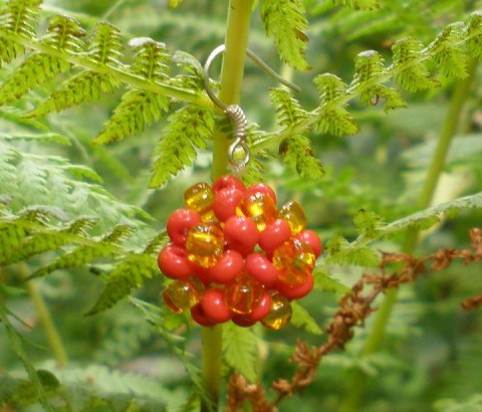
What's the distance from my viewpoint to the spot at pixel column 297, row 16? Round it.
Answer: 0.13 meters
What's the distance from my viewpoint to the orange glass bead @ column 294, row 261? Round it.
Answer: 0.13 meters
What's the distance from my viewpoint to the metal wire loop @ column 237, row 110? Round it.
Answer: 0.14 meters
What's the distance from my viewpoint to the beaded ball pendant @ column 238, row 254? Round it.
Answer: 0.13 meters
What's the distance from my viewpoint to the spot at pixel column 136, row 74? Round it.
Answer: 0.13 meters
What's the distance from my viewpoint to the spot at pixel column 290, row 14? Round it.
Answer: 0.13 meters
